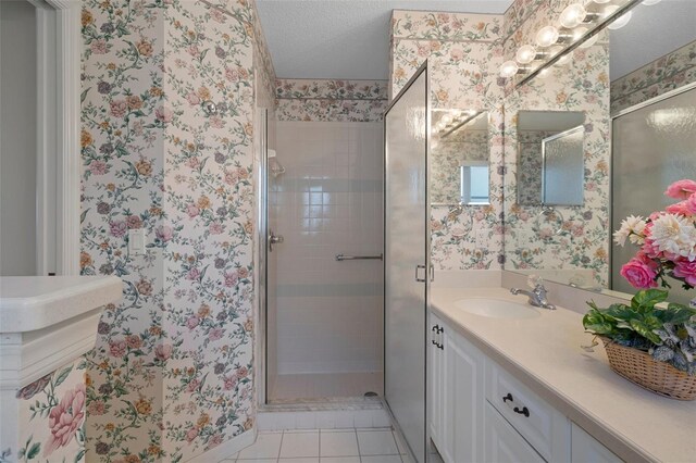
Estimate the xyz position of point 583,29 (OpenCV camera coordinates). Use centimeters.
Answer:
(103, -88, 136)

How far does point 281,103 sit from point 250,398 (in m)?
2.26

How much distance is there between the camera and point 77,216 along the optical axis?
4.35 feet

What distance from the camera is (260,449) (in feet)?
5.56

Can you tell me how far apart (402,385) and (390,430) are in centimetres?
43

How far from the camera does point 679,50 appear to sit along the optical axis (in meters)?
0.97

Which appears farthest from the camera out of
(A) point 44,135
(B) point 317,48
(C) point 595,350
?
(B) point 317,48

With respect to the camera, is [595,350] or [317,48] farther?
[317,48]

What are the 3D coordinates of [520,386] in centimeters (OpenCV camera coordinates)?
(48, 44, 87)

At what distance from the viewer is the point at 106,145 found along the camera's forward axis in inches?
54.7

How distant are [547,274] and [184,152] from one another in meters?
1.86

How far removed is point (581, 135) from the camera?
134 cm

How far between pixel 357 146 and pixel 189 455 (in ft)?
7.65

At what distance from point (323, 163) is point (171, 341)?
175 cm

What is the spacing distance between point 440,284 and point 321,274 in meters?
1.16

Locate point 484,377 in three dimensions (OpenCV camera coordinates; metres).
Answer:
(0.46, 0.50, 1.06)

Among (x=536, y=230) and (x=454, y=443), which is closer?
(x=454, y=443)

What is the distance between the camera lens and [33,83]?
4.19ft

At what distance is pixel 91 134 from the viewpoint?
138 centimetres

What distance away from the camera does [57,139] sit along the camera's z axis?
4.18ft

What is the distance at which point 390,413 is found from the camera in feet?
6.19

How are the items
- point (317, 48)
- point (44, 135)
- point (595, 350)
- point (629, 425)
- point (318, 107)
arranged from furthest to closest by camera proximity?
point (318, 107), point (317, 48), point (44, 135), point (595, 350), point (629, 425)
